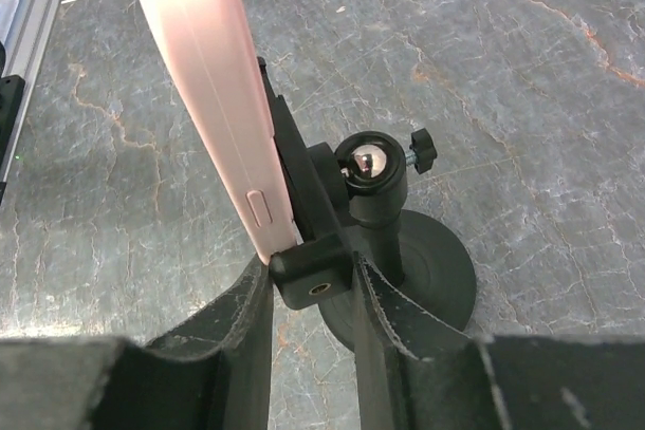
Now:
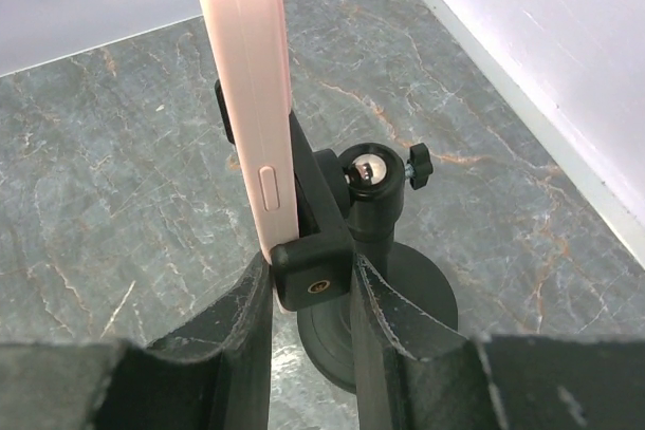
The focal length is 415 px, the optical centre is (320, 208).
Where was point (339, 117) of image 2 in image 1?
[542, 37]
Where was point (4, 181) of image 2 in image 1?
hidden
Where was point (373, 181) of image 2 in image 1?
moved
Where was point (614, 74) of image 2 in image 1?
out of view
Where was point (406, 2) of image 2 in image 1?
out of view
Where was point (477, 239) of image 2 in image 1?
out of view
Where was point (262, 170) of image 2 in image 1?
moved
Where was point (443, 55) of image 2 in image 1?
out of view
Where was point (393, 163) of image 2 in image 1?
moved
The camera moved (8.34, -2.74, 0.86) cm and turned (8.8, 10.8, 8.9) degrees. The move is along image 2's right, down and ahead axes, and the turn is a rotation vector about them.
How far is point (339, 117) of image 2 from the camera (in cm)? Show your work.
Match in image 1: (542, 37)
Lens distortion: small
Without the rotation = (542, 37) rotated by (-8.8, -10.8, -8.9) degrees = (421, 94)
Shift in x = 421 - 339 = 82 px
Pixels from centre = 421 - 320 = 101 px
Depth = (focal length * move right - pixels from centre * move ahead) / shift = (415 * 8.34 - 101 * 0.86) / 82 = (3461.1 - 86.86) / 82 = 3374.24 / 82 = 41.1 cm
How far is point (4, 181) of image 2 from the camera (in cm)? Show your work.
Match in image 1: hidden, so can't triangulate
Depth by eye: about 41.6 cm
